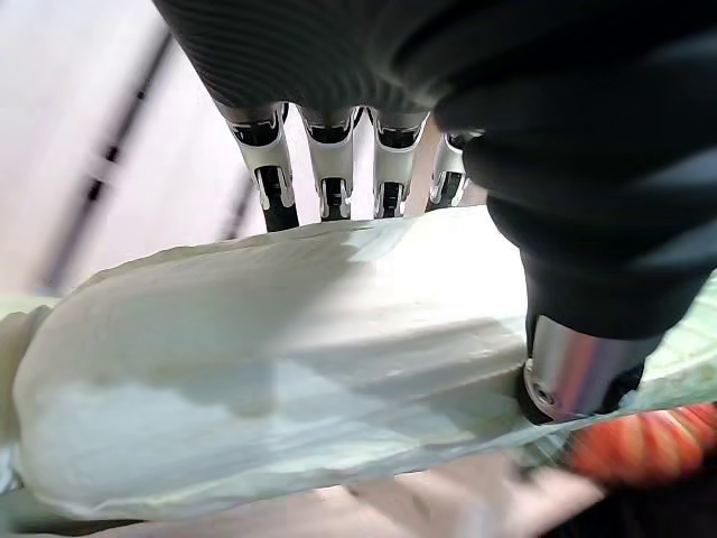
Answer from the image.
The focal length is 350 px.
The distance from the camera to the point at <397, 409> is 100 millimeters.
The camera sees the point at <254, 343> at a depth of 87 millimeters.
The distance between the lens and the point at <26, 104> is 151 millimeters.
The distance of the point at <328, 234> from the point at <397, 409> is about 58 millimeters.
The range from the camera to the point at <328, 234> is 113 millimeters.
The point at <226, 112> appears at a camera distance of 98 millimeters.
The z-distance from the camera to the point at <426, 442> is 101 millimeters.
